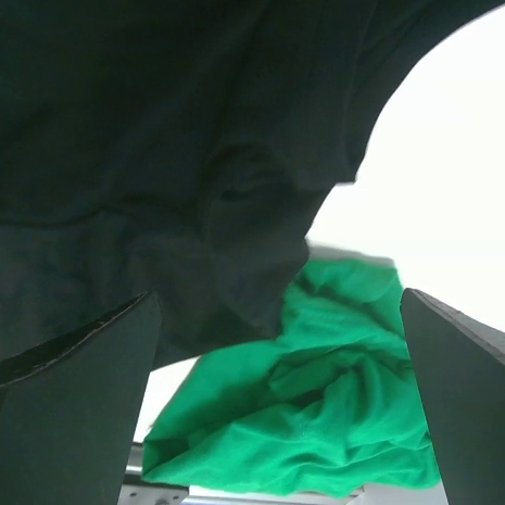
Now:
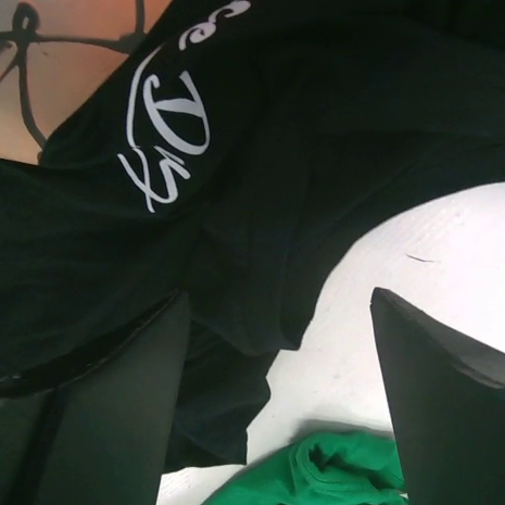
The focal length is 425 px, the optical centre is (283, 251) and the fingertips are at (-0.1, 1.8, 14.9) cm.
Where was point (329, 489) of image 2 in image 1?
[321, 318]
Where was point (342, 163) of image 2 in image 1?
out of view
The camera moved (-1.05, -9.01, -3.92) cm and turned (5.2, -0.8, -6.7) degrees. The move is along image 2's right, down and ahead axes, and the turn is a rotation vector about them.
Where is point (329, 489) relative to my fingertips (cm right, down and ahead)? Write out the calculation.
Match in image 1: (321, 318)
Lens distortion: small
With the camera's turn undone = (321, 318) rotated by (-5.2, 0.8, 6.7) degrees = (317, 363)
Parallax in y = 363 - 489 = -126 px
Pixels from centre = 363 - 251 = 112 px
Depth = (focal length * move down - pixels from centre * move ahead) / parallax = (425 * (-9.01) - 112 * (-3.92)) / (-126) = (-3829.25 - (-439.04)) / (-126) = -3390.21 / (-126) = 26.9 cm
Right of the camera = (x - centre x) * depth / focal length = (329 - 283) * 26.9 / 425 = 2.9 cm
Down from the camera = (y - centre y) * depth / focal length = (489 - 251) * 26.9 / 425 = 15.1 cm
Offset = (right, down, depth) - fingertips = (2.9, 15.1, 26.9) - (-0.1, 1.8, 14.9) = (3.0, 13.3, 12.0) cm
Between the fingers? no
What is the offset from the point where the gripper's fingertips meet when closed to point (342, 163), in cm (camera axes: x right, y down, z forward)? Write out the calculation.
Match in image 1: out of view, so can't triangulate
Depth by eye ≈ 16.3 cm
Right of the camera = (x - centre x) * depth / focal length = (342 - 283) * 16.3 / 425 = 2.3 cm
Down from the camera = (y - centre y) * depth / focal length = (163 - 251) * 16.3 / 425 = -3.4 cm
Offset = (right, down, depth) - fingertips = (2.3, -3.4, 16.3) - (-0.1, 1.8, 14.9) = (2.4, -5.2, 1.4) cm
Between the fingers? no
